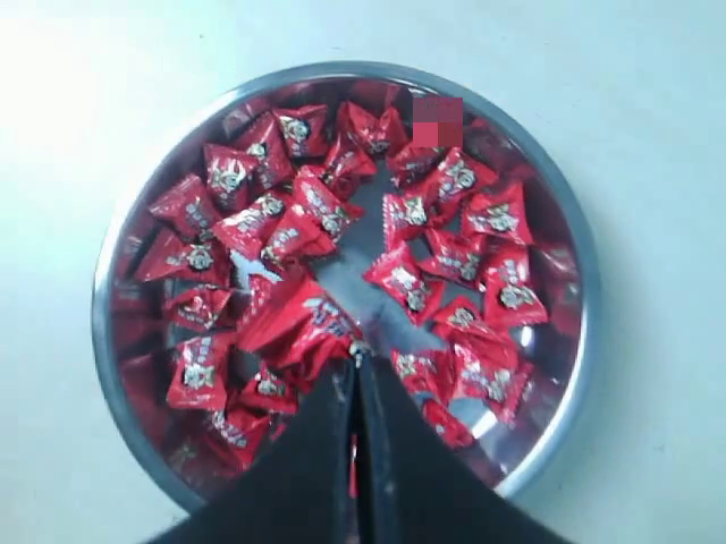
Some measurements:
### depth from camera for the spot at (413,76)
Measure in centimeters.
It's 26.5 cm away.

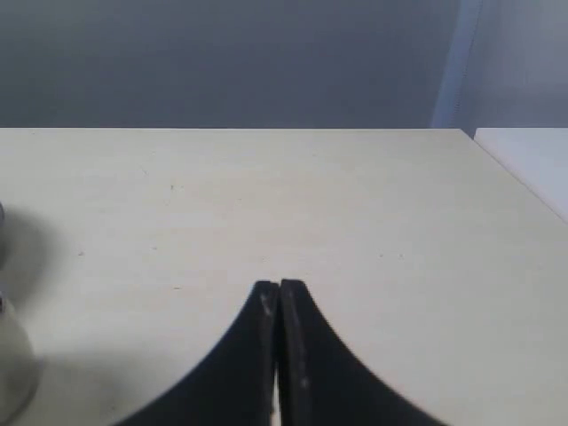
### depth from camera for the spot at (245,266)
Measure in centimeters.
It's 40.0 cm away.

